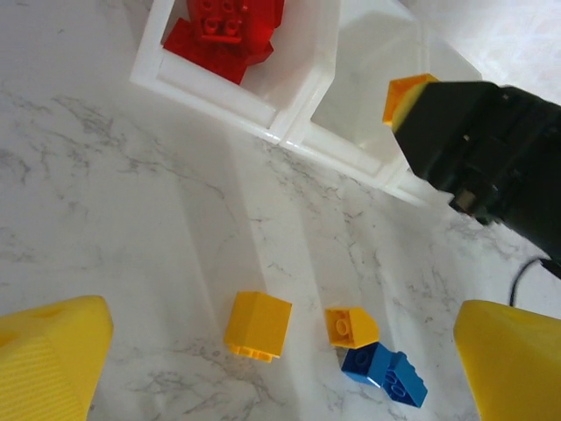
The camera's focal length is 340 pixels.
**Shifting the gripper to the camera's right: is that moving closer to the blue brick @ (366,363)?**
yes

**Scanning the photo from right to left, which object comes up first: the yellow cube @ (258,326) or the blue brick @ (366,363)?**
the blue brick

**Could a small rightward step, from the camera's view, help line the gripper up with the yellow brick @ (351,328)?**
yes

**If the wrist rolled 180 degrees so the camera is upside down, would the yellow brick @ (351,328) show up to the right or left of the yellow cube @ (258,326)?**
left

